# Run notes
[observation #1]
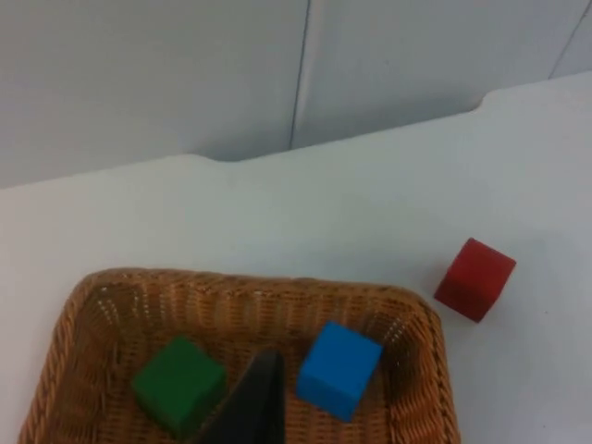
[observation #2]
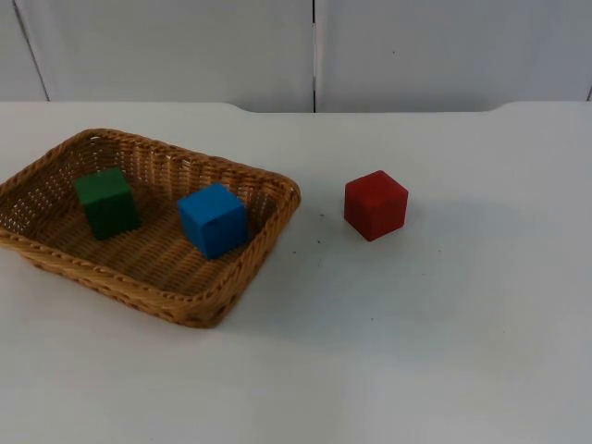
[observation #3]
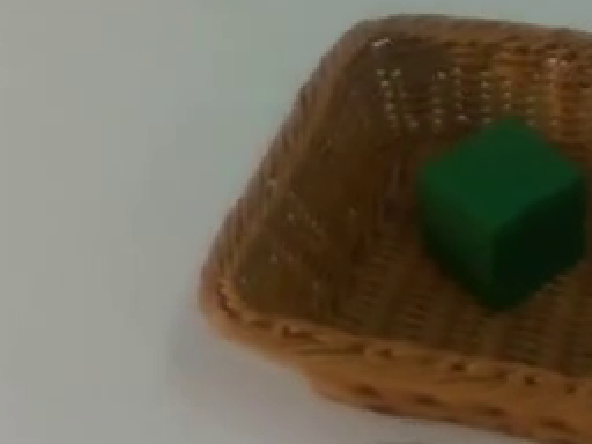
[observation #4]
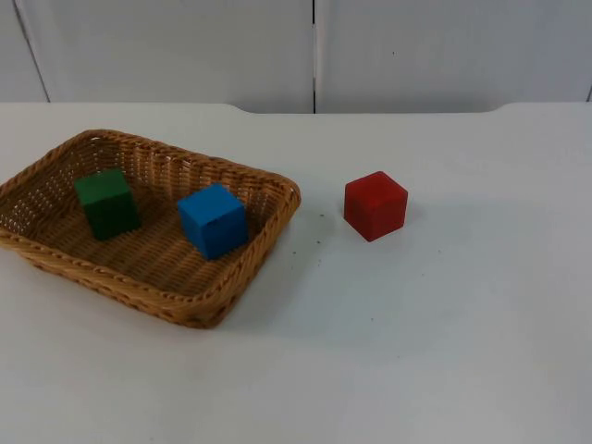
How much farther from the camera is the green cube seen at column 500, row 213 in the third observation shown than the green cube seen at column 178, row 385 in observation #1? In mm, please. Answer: 132 mm.
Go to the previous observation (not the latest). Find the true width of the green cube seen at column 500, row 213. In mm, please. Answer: About 69 mm.
